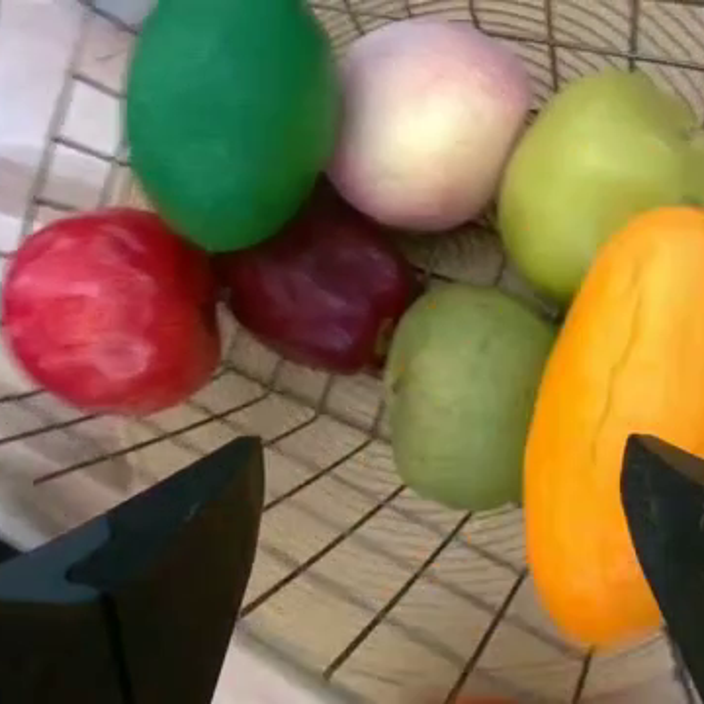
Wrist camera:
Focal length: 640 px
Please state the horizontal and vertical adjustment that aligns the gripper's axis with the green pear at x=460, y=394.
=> Go 14 mm right and 26 mm down.
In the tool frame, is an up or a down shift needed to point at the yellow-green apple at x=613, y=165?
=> Move the gripper up.
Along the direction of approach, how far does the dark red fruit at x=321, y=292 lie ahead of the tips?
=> 125 mm in the pointing direction.
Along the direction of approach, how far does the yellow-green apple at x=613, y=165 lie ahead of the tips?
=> 93 mm in the pointing direction.
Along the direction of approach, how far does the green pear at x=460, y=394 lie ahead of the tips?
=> 87 mm in the pointing direction.
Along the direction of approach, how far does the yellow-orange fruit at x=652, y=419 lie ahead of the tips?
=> 34 mm in the pointing direction.
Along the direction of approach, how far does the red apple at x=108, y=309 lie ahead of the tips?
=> 106 mm in the pointing direction.
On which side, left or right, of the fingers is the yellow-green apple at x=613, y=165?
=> Right!
